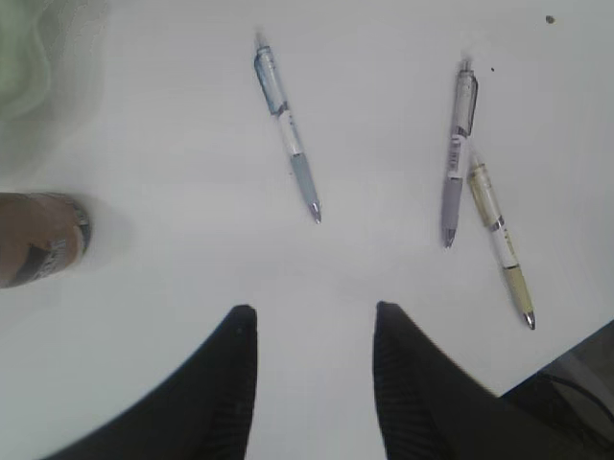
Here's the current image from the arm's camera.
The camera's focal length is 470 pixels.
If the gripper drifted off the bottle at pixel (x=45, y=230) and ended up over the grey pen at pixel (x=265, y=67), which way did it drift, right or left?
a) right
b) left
a)
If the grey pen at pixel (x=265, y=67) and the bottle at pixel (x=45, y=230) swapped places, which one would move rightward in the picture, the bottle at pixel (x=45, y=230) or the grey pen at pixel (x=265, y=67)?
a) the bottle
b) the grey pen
a)
